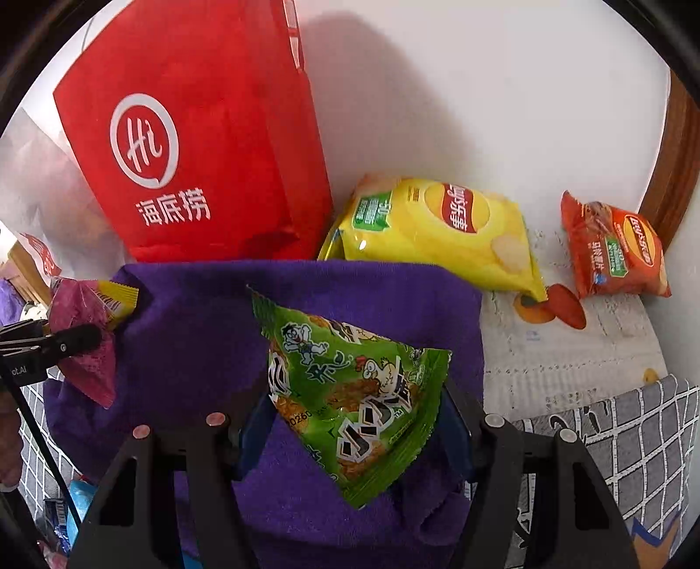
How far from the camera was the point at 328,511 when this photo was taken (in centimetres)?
11.2

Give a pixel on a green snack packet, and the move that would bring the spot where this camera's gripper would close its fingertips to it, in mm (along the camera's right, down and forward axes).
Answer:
[355,393], offset (-1, -6, -46)

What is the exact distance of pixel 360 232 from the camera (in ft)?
0.65

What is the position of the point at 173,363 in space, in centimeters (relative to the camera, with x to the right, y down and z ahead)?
(-14.8, 5.4, 18.0)

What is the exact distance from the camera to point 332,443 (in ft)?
0.26

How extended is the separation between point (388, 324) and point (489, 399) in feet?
0.28

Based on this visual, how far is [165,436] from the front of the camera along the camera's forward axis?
61mm

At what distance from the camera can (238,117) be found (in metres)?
0.12

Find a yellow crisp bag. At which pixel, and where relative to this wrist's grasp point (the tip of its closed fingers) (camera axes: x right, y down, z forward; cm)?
(437, 236), offset (6.1, -8.3, 6.6)

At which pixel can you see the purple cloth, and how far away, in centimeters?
(196, 314), 20.7 centimeters

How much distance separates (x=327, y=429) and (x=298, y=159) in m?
0.17

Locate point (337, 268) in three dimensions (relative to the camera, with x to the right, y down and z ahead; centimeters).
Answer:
(-1.3, -2.1, 19.1)

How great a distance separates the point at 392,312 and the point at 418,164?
0.557 ft

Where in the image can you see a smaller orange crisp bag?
(613, 254)

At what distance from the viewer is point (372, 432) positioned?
81 millimetres

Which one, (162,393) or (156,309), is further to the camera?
(156,309)

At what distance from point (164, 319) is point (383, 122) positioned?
0.928ft

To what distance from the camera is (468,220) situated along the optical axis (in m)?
0.20

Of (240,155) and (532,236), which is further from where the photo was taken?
(532,236)

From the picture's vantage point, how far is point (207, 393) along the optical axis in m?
0.16

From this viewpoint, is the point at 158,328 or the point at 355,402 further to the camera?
the point at 158,328
